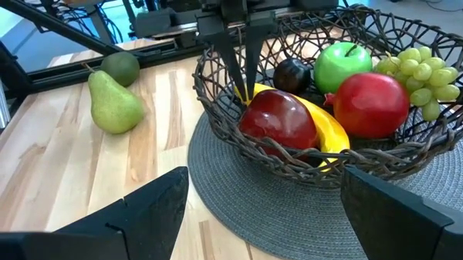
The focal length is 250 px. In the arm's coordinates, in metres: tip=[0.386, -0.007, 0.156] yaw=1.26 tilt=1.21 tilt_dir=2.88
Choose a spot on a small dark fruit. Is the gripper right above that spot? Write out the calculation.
Small dark fruit: at (292, 75)
Where the gripper would land: below the picture
Error right in the picture ≈ 0.044 m
Error up in the picture ≈ 0.261 m
Picture right, in the arm's axes = (cos(yaw), sin(yaw)) = (cos(1.26), sin(1.26)) = (0.306, 0.952)
Picture up, in the arm's axes = (-sin(yaw), cos(yaw)) = (-0.952, 0.306)
Move = error right × picture right + error up × picture up = 0.044 × (0.306, 0.952) + 0.261 × (-0.952, 0.306) = (-0.235, 0.122) m
Goal = tip + move = (0.386, -0.007) + (-0.235, 0.122) = (0.151, 0.115) m
Distance to move = √((-0.235)² + 0.122²) = 0.265 m
Lined up (within 0.02 m)? 0.265 ≥ 0.02, so no
